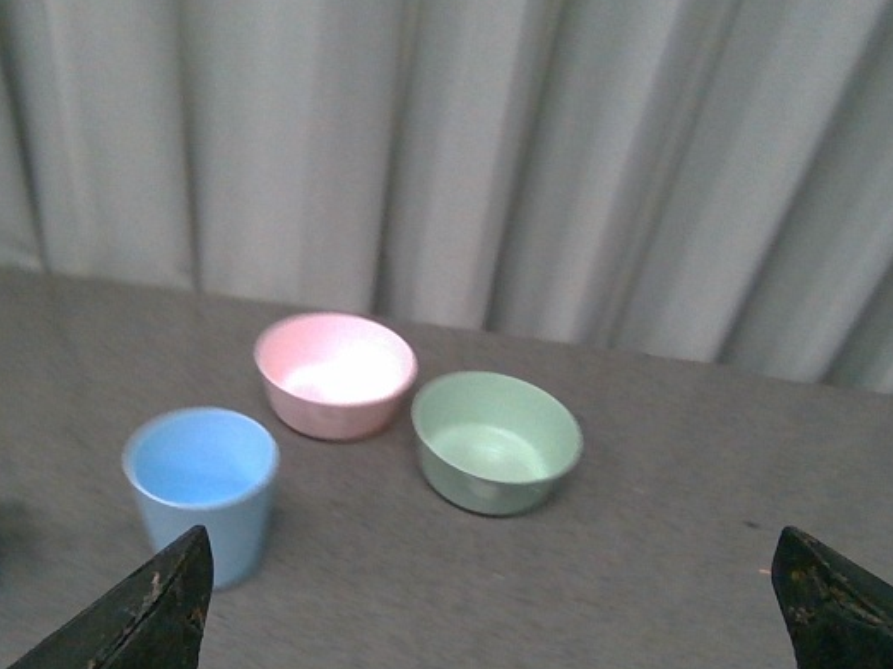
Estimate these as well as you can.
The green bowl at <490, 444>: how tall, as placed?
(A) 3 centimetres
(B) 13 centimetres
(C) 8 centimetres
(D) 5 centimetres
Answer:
D
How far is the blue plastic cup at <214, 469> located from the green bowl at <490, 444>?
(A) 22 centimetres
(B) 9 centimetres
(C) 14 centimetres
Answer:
A
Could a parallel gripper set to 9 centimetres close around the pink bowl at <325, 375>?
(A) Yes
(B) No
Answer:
B
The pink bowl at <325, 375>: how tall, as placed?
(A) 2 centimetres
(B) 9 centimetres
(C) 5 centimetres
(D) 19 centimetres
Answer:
C
